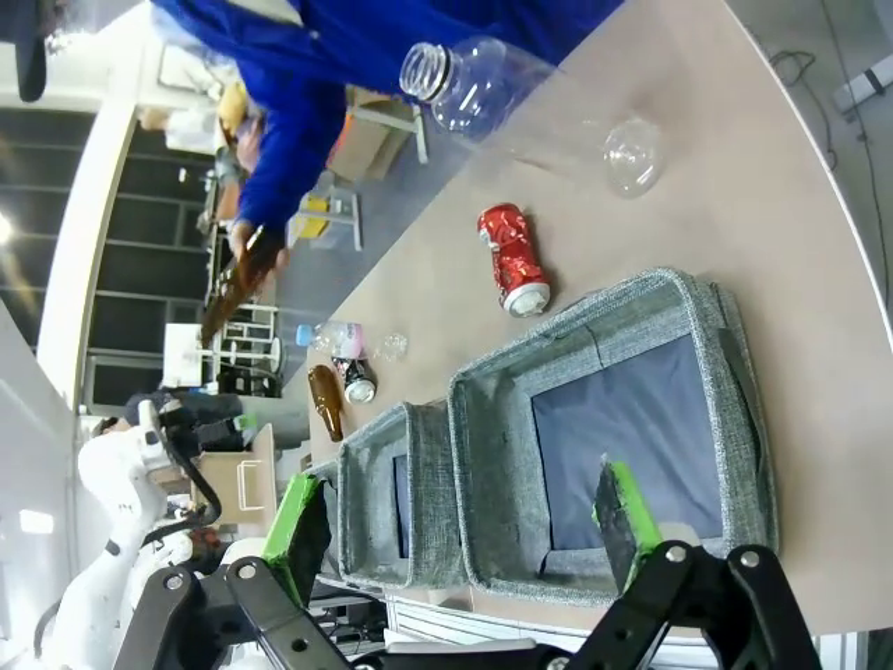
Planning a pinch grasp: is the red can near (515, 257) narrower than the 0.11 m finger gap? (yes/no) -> Yes.
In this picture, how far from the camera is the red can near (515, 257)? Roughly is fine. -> Around 20 in.
